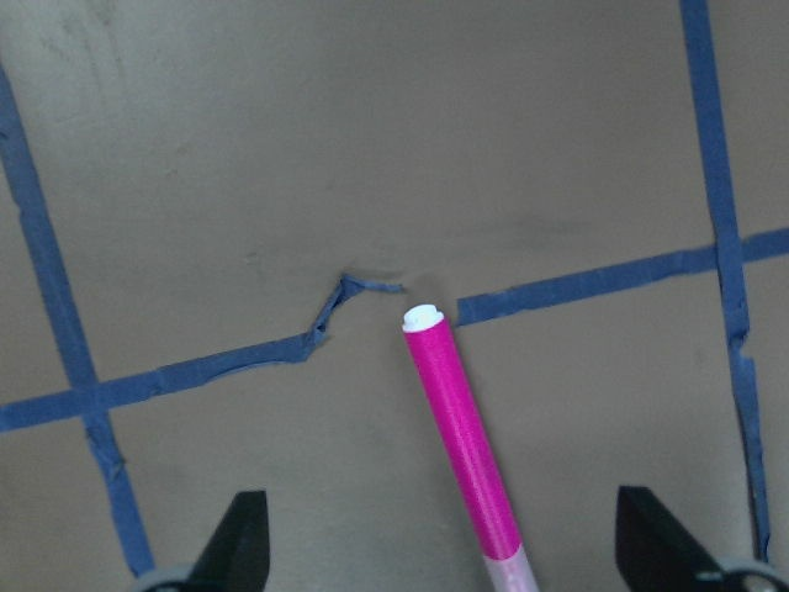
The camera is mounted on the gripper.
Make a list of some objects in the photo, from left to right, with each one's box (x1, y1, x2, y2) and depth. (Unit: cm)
- blue tape: [0, 67, 154, 575], 19.2 cm
- blue tape: [0, 275, 402, 433], 20.5 cm
- pink marker: [403, 305, 539, 592], 19.7 cm
- blue tape: [457, 228, 789, 326], 21.2 cm
- blue tape: [681, 0, 769, 561], 20.4 cm

